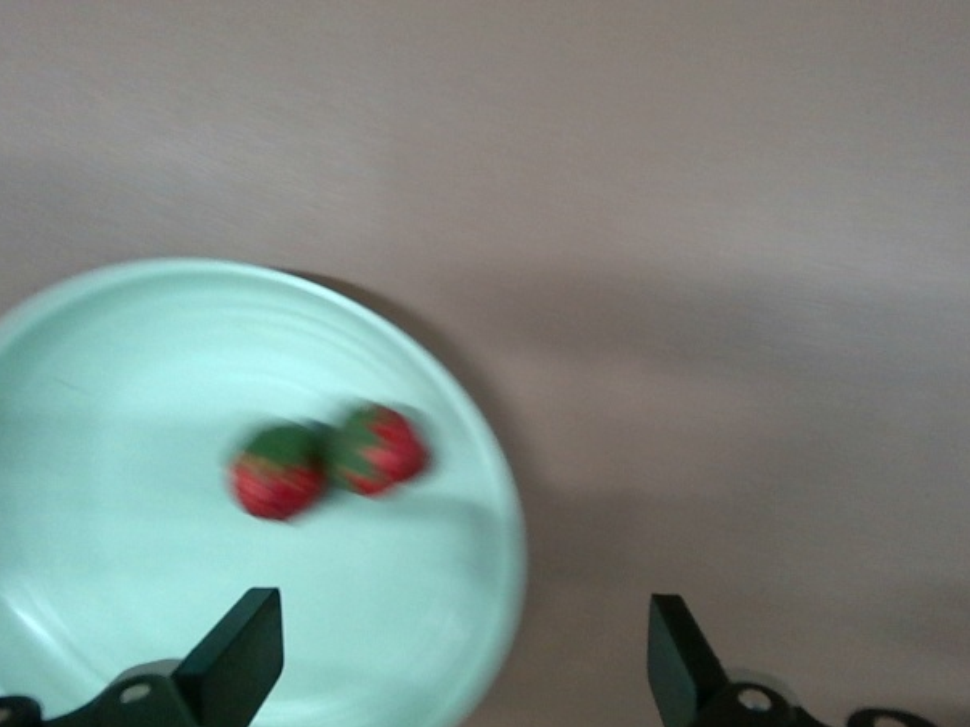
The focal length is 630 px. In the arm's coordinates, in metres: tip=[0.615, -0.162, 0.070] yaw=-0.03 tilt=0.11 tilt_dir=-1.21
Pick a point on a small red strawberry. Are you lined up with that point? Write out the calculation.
Small red strawberry: pixel (277, 473)
Where the gripper would land: (469, 533)
Error right in the picture ~ -0.061 m
Error up in the picture ~ 0.028 m
Picture right, in the arm's axes = (cos(yaw), sin(yaw)) = (cos(-0.03), sin(-0.03)) = (1.000, -0.030)
Picture up, in the arm's axes = (-sin(yaw), cos(yaw)) = (0.030, 1.000)
Move = error right * picture right + error up * picture up = -0.061 * (1.000, -0.030) + 0.028 * (0.030, 1.000) = (-0.060, 0.030) m
Target = tip + move = (0.615, -0.162) + (-0.060, 0.030) = (0.555, -0.132) m
Distance to move = sqrt((-0.060)**2 + 0.030**2) = 0.067 m
Lined up (within 0.02 m)? 0.067 >= 0.02, so no
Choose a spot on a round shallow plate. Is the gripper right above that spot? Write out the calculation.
Round shallow plate: pixel (131, 377)
Where the gripper would land: (469, 533)
Error right in the picture ~ -0.115 m
Error up in the picture ~ 0.059 m
Picture right, in the arm's axes = (cos(yaw), sin(yaw)) = (cos(-0.03), sin(-0.03)) = (1.000, -0.030)
Picture up, in the arm's axes = (-sin(yaw), cos(yaw)) = (0.030, 1.000)
Move = error right * picture right + error up * picture up = -0.115 * (1.000, -0.030) + 0.059 * (0.030, 1.000) = (-0.113, 0.062) m
Target = tip + move = (0.615, -0.162) + (-0.113, 0.062) = (0.502, -0.100) m
Distance to move = sqrt((-0.113)**2 + 0.062**2) = 0.129 m
Lined up (within 0.02 m)? 0.129 >= 0.02, so no
